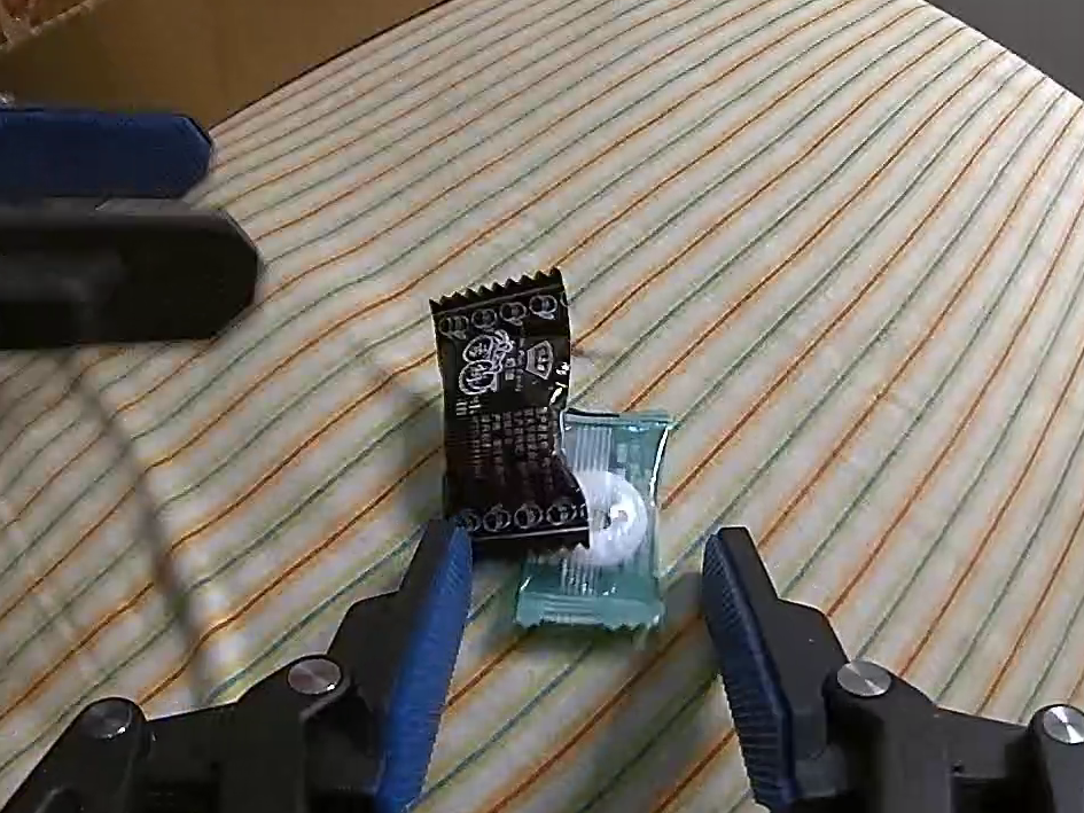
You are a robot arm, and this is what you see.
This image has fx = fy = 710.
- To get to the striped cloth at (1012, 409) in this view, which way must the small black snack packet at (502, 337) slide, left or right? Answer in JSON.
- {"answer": "right"}
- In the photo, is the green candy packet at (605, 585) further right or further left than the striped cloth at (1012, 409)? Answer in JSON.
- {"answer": "left"}
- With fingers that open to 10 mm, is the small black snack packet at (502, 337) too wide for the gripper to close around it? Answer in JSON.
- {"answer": true}
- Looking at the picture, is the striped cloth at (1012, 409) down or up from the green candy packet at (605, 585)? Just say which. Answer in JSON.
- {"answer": "up"}
